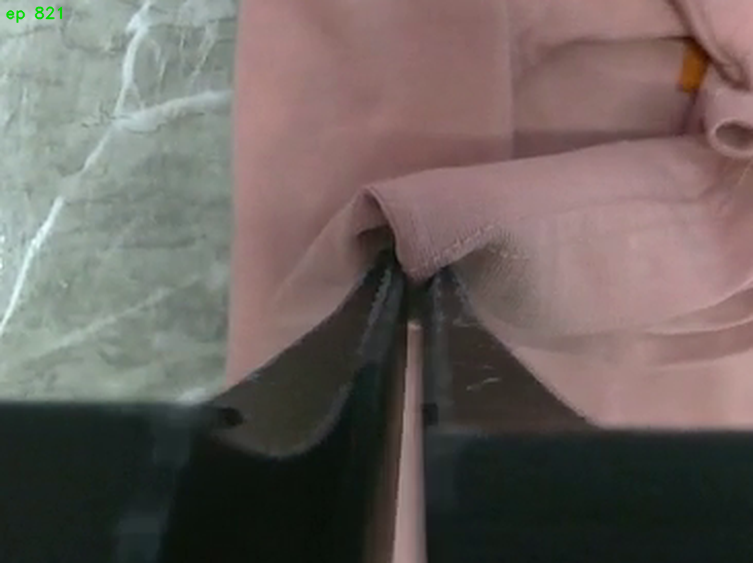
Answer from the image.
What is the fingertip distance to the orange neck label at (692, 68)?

0.116 m

